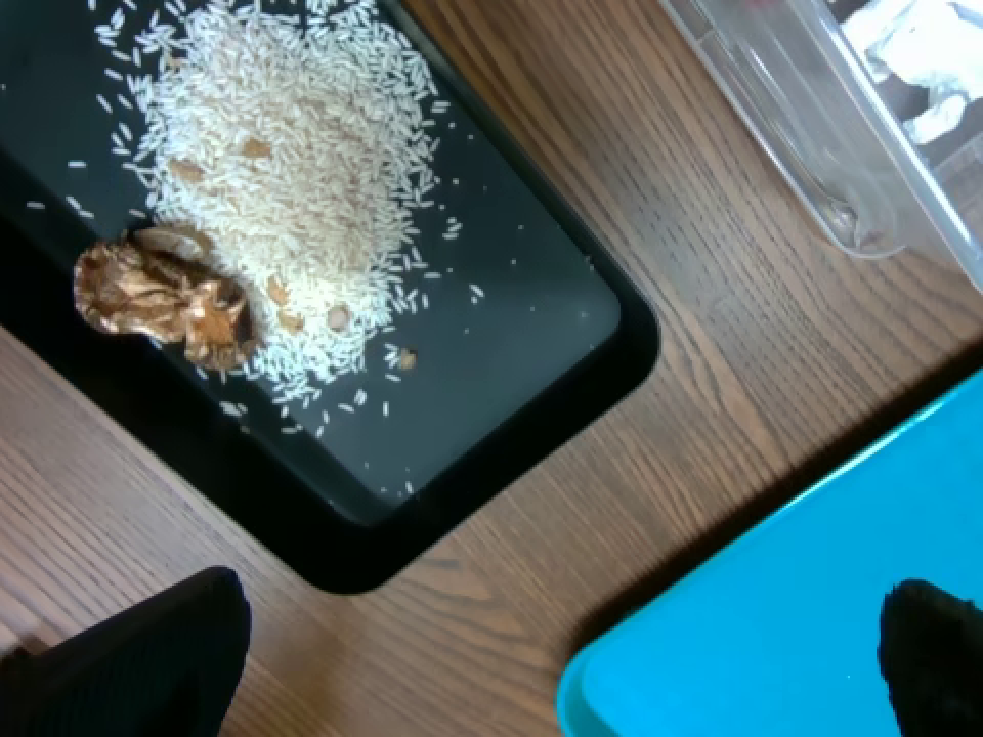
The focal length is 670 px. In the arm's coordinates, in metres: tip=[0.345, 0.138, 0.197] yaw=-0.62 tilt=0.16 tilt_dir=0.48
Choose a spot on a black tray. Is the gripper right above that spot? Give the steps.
Black tray: pixel (535, 357)
Going straight down, the gripper lands at: (534, 304)
Gap right in the image ≈ 0.000 m
Gap up in the image ≈ -0.024 m
Image right, in the arm's axes = (cos(yaw), sin(yaw)) = (cos(-0.62), sin(-0.62)) = (0.814, -0.581)
Image up, in the arm's axes = (-sin(yaw), cos(yaw)) = (0.581, 0.814)
Move = gap right × image right + gap up × image up = 0.000 × (0.814, -0.581) + (-0.024) × (0.581, 0.814) = (-0.014, -0.020) m
Target = tip + move = (0.345, 0.138) + (-0.014, -0.020) = (0.331, 0.118) m
Length of the move = √((-0.014)² + (-0.020)²) = 0.024 m
Lined up (within 0.02 m)? 0.024 ≥ 0.02, so no
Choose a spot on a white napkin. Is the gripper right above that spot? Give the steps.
White napkin: pixel (963, 48)
Going straight down, the gripper lands at: (534, 304)
Gap right in the image ≈ 0.148 m
Gap up in the image ≈ 0.098 m
Image right, in the arm's axes = (cos(yaw), sin(yaw)) = (cos(-0.62), sin(-0.62)) = (0.814, -0.581)
Image up, in the arm's axes = (-sin(yaw), cos(yaw)) = (0.581, 0.814)
Move = gap right × image right + gap up × image up = 0.148 × (0.814, -0.581) + 0.098 × (0.581, 0.814) = (0.177, -0.006) m
Target = tip + move = (0.345, 0.138) + (0.177, -0.006) = (0.522, 0.132) m
Length of the move = √(0.177² + (-0.006)²) = 0.177 m
Lined up (within 0.02 m)? 0.177 ≥ 0.02, so no
